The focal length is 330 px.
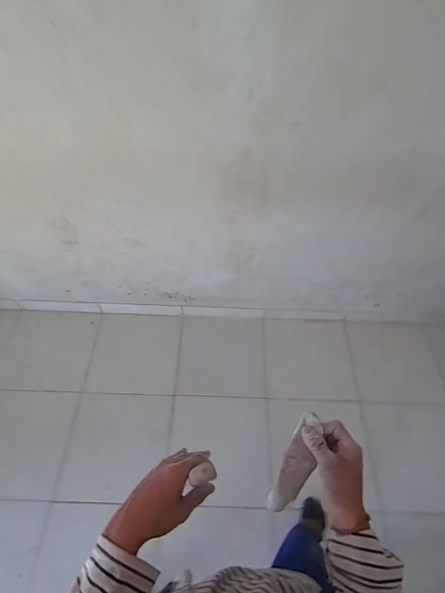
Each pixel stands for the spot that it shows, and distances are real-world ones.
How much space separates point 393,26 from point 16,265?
1.498 m

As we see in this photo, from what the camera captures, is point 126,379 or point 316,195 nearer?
point 316,195

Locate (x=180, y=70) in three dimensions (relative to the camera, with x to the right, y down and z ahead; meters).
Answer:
(-0.098, -0.528, 0.774)

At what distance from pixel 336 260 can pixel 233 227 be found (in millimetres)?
476

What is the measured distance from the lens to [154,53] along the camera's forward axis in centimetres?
74.4

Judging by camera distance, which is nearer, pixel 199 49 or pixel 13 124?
pixel 199 49

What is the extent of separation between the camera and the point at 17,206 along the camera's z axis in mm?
1163

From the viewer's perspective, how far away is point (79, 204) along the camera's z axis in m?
1.138

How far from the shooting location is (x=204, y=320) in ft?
5.477

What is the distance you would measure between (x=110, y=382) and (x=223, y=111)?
1.175 m

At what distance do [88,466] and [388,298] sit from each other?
57.89 inches

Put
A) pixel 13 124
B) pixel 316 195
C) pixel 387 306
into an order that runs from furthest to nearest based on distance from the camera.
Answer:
pixel 387 306 > pixel 316 195 > pixel 13 124

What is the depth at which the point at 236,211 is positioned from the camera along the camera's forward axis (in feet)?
3.595

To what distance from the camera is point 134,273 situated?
1451mm

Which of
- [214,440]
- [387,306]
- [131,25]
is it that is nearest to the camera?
[131,25]

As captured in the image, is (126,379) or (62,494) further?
(126,379)

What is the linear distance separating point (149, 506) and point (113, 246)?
108.4 cm

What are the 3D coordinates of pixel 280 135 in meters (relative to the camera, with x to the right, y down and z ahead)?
(0.152, -0.427, 0.874)

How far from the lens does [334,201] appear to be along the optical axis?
1131 mm

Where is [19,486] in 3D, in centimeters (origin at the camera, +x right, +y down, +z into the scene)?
(-78.4, 73.5, 128.1)

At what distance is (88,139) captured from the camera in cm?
91.6

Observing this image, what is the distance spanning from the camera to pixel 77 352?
1576 mm

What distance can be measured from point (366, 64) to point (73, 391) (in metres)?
1.532
